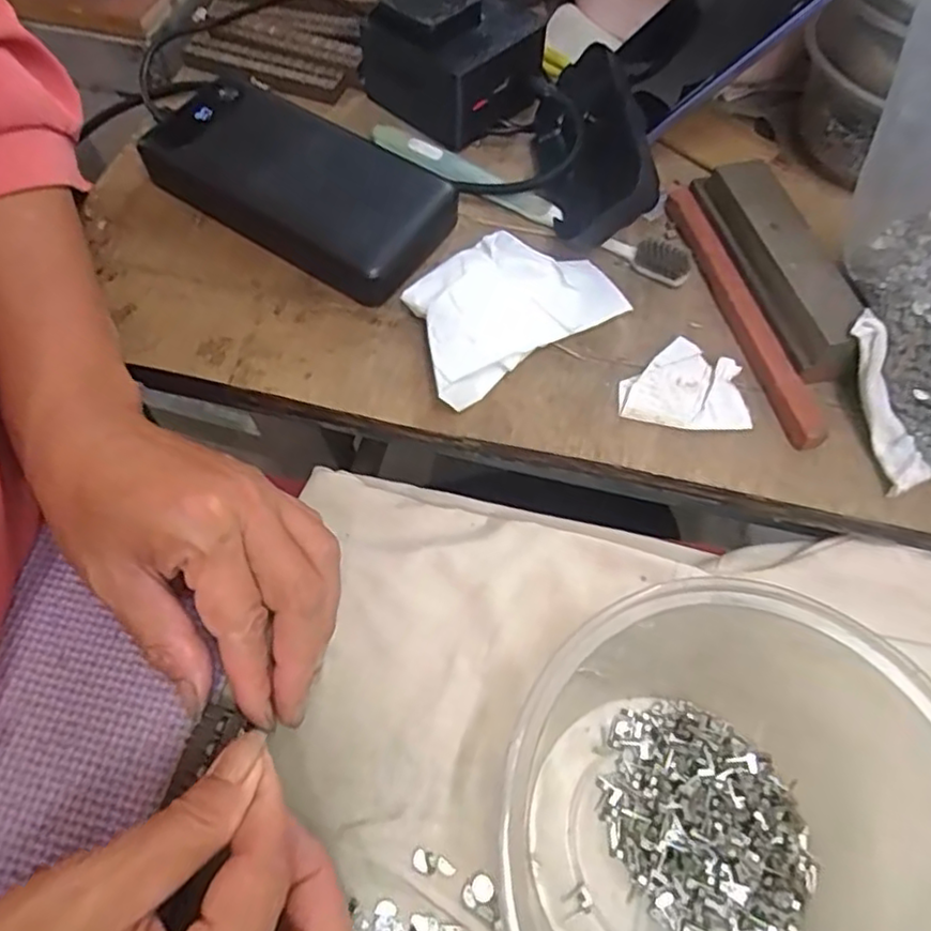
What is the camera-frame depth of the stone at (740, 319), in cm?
31.6
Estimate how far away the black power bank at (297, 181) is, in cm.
34.5
